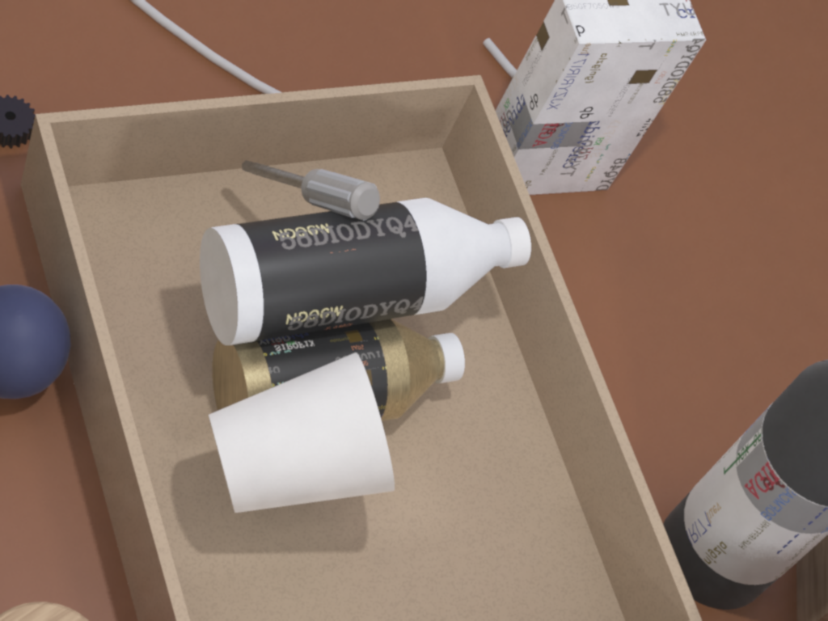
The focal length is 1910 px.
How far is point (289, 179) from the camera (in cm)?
116.4
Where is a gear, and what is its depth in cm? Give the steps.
Position in the image: (15, 121)
Opposite edges: (17, 99), (17, 146)
Apparent span = 146 − 99 = 47 px
Actual span ≈ 3.1 cm
Distance from the camera = focal length × actual span ÷ apparent span = 1910 × 3.1 ÷ 47 = 126.0 cm
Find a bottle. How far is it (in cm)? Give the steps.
Position in the image: (348, 268)
Opposite edges: (202, 288), (529, 240)
Apparent span = √((529 − 202)² + (288 − 240)²) = 331 px
Actual span ≈ 20.2 cm
Distance from the camera = focal length × actual span ÷ apparent span = 1910 × 20.2 ÷ 331 = 116.6 cm
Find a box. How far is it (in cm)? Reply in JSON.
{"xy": [594, 88], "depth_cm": 122.7}
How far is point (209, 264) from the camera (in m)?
1.12
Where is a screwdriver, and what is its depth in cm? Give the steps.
Position in the image: (326, 189)
Opposite edges: (305, 200), (315, 169)
Apparent span = √((315 − 305)² + (200 − 169)²) = 33 px
Actual span ≈ 2.0 cm
Distance from the camera = focal length × actual span ÷ apparent span = 1910 × 2.0 ÷ 33 = 115.8 cm
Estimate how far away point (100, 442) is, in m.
1.11
